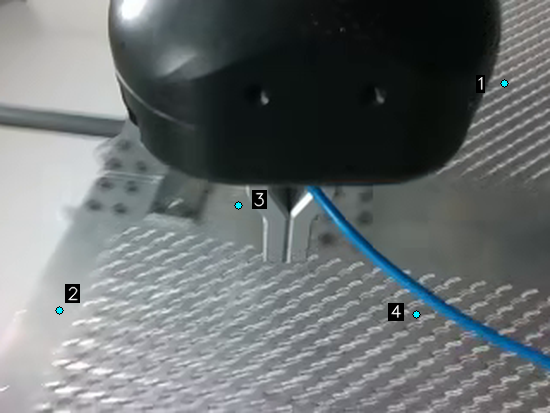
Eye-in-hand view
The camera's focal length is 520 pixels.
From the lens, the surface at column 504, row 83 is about 61 centimeters away.
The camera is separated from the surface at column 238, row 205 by 52 centimeters.
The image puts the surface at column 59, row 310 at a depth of 45 centimeters.
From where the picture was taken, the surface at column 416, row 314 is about 43 centimeters away.
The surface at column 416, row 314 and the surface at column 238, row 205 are 20 centimeters apart.
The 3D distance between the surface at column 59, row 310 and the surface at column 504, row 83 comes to 53 centimeters.
